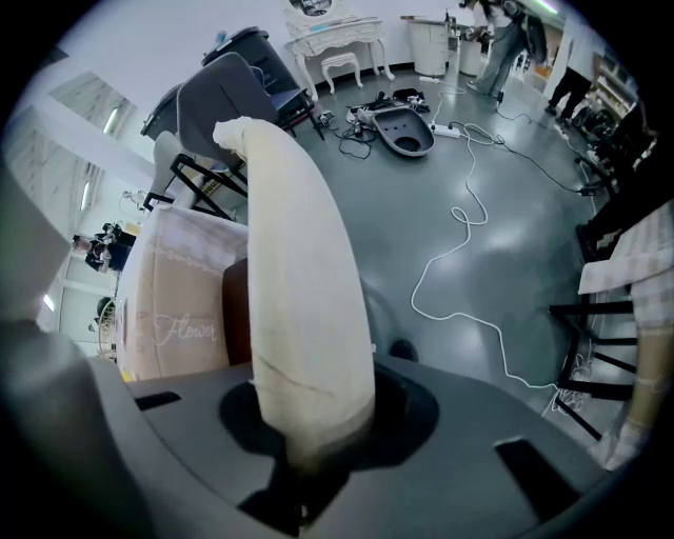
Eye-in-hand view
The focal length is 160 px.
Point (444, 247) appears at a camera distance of 63.3cm.
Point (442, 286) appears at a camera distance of 60.5cm.
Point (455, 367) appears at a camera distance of 51.4cm.
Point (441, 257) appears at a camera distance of 63.0cm.
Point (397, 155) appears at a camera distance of 81.2cm.
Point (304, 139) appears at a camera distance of 110.2cm.
